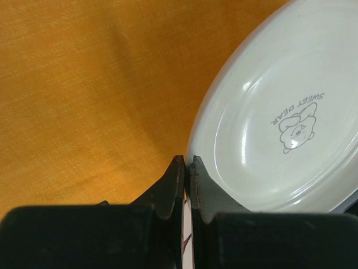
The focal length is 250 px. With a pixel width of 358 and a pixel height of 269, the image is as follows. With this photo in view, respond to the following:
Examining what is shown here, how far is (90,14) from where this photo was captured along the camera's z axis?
0.152 metres

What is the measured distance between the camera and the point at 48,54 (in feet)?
0.495

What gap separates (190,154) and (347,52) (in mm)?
126

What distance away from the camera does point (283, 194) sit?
0.217 meters

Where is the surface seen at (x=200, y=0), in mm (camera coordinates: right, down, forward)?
(16, -97, 176)

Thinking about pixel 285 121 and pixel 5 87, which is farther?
pixel 285 121

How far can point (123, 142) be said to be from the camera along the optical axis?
194 mm

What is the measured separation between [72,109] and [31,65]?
35mm

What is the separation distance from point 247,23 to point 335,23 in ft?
0.233

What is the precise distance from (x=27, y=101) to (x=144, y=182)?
0.109m

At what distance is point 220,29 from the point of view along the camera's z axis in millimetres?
190

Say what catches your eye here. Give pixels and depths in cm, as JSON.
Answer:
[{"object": "orange cloth", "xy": [76, 74], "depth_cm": 16.2}]

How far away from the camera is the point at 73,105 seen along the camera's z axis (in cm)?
16.8

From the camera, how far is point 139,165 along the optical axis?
208mm

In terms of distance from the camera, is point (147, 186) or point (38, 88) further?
point (147, 186)

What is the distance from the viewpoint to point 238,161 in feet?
0.575

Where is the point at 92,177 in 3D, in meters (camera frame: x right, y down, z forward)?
(-0.067, 0.033, 0.194)

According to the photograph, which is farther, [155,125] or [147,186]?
[147,186]
